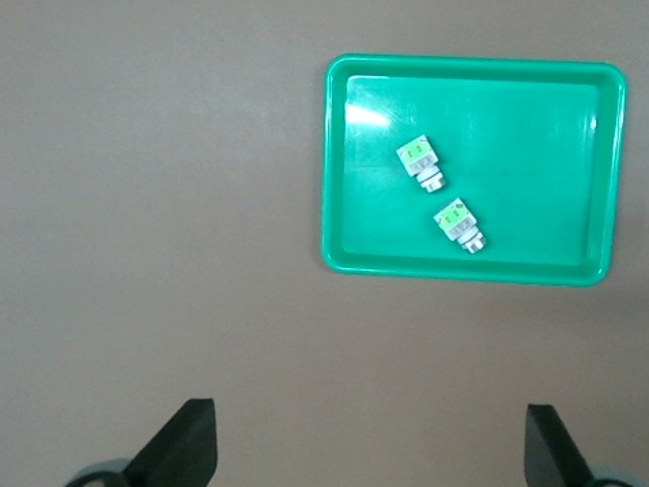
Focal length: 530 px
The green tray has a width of 0.34 meters.
